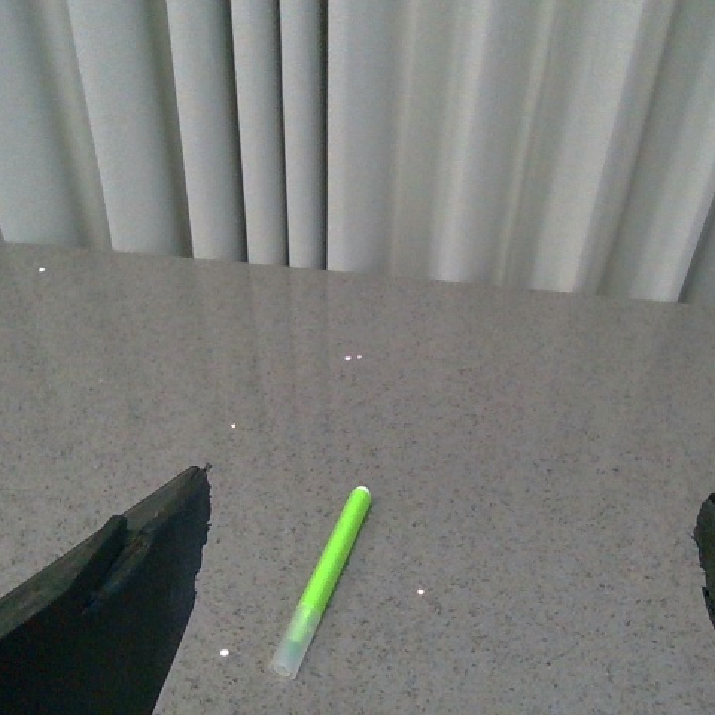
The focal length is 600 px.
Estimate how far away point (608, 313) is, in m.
0.669
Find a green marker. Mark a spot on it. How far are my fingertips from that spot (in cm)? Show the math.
Where the fingertips would meet: at (449, 491), depth ≈ 10.2 cm
Green marker: at (325, 578), depth ≈ 34.7 cm
Forward = object depth - fingertip depth = 34.7 - 10.2 = 24.5 cm
Right of the fingertips ≈ -5.1 cm
Down from the fingertips ≈ 10.3 cm
Straight-line distance = √(forward² + right² + down²) = √(24.5² + (-5.1)² + 10.3²) = 27.1 cm
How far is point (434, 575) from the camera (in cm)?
36.3
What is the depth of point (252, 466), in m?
0.435
